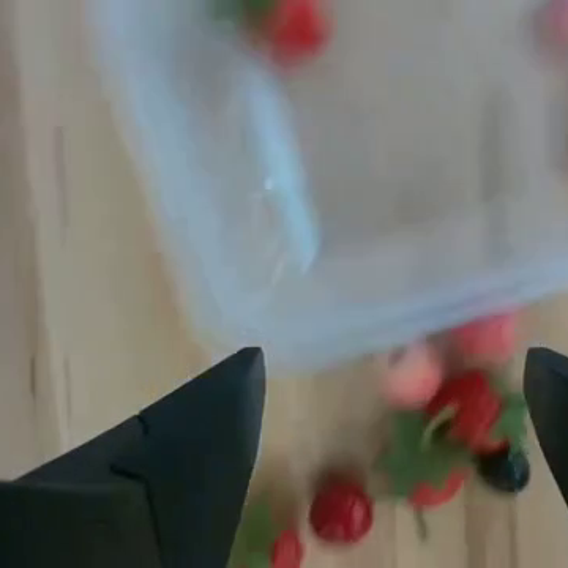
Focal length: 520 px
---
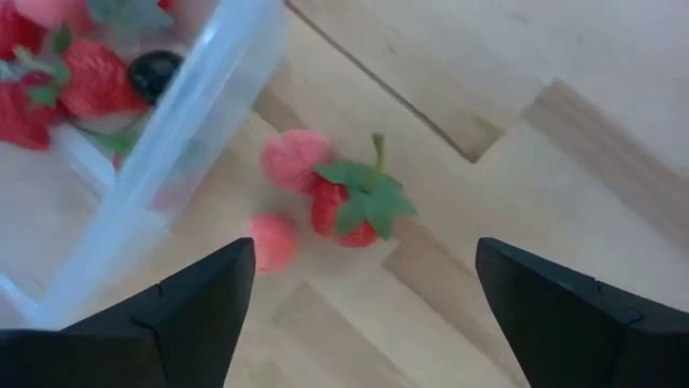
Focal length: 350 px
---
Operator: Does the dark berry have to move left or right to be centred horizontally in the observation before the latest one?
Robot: Left
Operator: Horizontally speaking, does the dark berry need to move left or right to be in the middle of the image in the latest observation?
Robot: Right
